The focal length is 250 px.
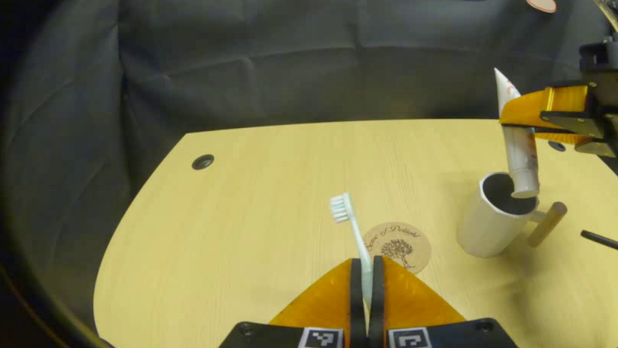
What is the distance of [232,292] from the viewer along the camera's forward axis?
0.911ft

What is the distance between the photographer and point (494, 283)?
0.213 m

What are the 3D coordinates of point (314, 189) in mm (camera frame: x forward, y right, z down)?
(416, 9, 30)

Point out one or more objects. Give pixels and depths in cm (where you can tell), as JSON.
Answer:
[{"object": "white toothbrush", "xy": [353, 231]}, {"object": "round coaster", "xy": [400, 246], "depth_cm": 29.5}, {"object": "wooden handle", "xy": [547, 224], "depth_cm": 19.1}, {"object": "white cup", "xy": [488, 227], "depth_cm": 21.3}, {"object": "white toothpaste tube", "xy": [520, 147], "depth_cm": 16.4}, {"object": "light wooden desktop", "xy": [245, 246], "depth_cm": 33.7}]

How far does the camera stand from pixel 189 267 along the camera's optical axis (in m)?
0.314

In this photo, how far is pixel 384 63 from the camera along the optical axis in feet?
1.891

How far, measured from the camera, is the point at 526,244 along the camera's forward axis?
0.238 m

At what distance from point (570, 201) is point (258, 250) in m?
0.565

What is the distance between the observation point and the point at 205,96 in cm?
72.7

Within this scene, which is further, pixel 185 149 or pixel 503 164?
pixel 185 149

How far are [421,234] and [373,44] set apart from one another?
1.802 feet

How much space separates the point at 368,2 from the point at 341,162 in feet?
1.584

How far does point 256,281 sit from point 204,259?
9.7cm

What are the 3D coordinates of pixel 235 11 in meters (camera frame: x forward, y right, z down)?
(0.528, -0.248, -0.509)

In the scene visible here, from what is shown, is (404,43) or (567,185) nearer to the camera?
(567,185)

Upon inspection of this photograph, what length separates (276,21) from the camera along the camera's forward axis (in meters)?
0.542

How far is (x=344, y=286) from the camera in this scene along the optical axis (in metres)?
0.105

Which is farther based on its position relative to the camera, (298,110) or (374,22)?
(298,110)
